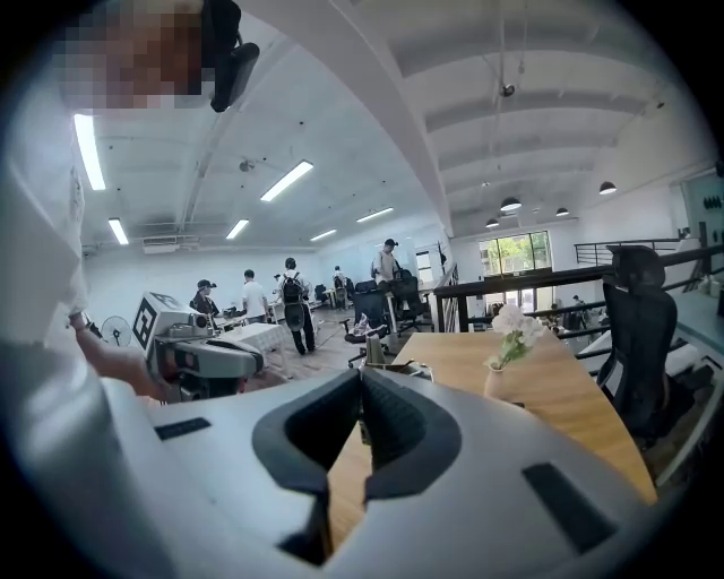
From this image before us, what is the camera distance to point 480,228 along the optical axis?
5558 mm

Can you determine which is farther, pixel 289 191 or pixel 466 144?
pixel 289 191

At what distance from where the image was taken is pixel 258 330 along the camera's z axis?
1.88 m

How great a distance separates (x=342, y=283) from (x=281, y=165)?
378.1 centimetres

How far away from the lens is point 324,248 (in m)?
6.05

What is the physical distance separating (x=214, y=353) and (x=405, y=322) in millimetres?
3170

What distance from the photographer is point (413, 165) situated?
4.643 feet

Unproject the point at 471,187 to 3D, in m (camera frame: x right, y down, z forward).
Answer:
(3.361, -3.048, 4.214)

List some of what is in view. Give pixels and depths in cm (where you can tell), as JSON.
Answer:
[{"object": "flower vase", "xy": [497, 381], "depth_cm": 35.5}, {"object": "wooden table", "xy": [565, 395]}]

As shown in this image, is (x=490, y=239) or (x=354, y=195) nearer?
(x=354, y=195)

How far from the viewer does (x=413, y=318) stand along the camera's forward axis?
2626 mm

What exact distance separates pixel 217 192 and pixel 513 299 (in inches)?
381.93

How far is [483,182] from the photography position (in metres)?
3.85

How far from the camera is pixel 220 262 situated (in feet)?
13.50

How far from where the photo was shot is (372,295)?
2535 millimetres

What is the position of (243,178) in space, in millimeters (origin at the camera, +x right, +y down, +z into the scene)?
(-2386, -2228, 2717)

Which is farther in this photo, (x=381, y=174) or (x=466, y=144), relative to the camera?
(x=381, y=174)

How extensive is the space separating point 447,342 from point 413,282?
1.75 meters
